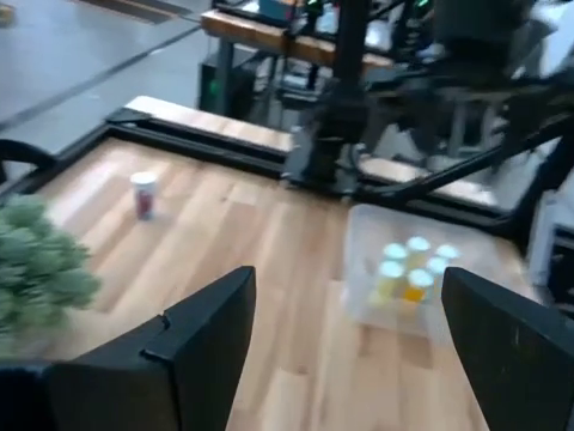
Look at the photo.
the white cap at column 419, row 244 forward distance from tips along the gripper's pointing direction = 0.369 metres
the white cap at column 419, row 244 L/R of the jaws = Right
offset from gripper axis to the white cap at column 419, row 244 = Right: 0.116 metres, down: 0.150 metres
